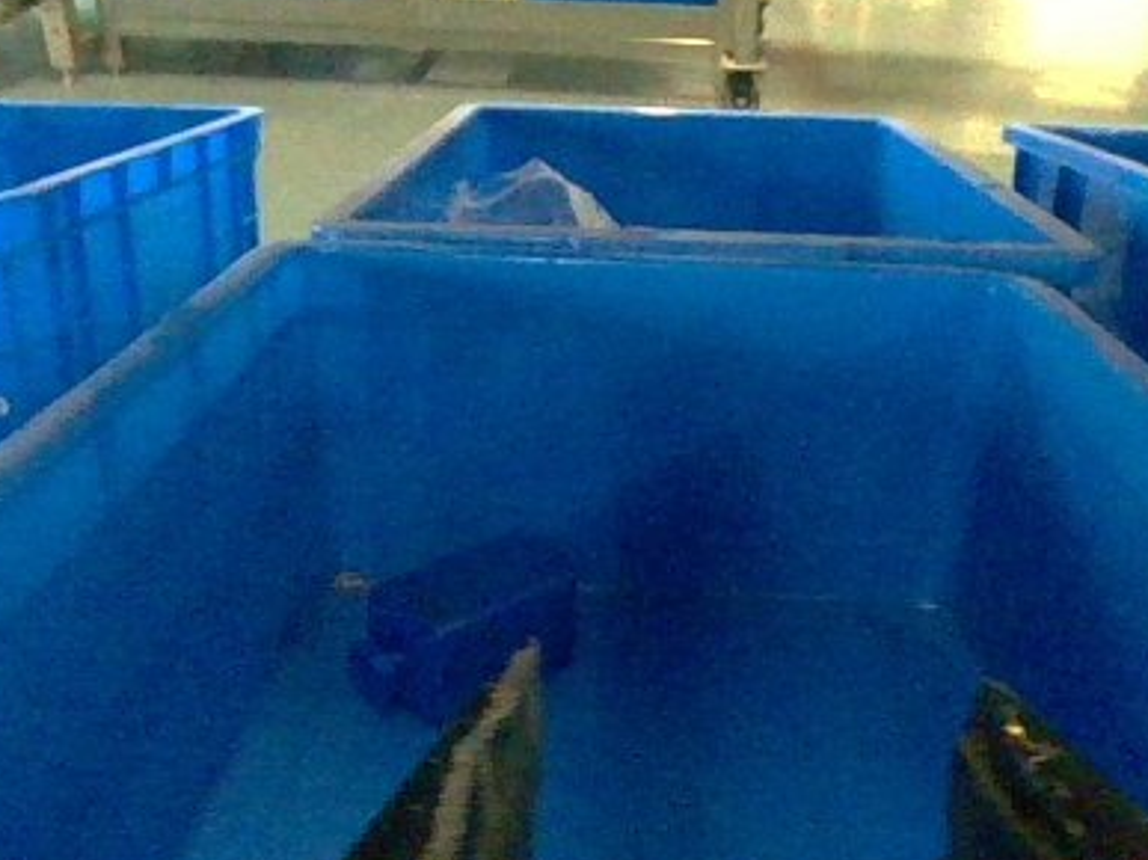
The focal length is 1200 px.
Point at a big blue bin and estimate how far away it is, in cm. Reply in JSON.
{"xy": [894, 206], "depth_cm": 87.5}
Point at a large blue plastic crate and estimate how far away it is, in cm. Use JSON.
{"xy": [69, 220], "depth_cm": 64.0}
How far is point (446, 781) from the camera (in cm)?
8.2
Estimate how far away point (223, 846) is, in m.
0.391
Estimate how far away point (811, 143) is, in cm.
93.4
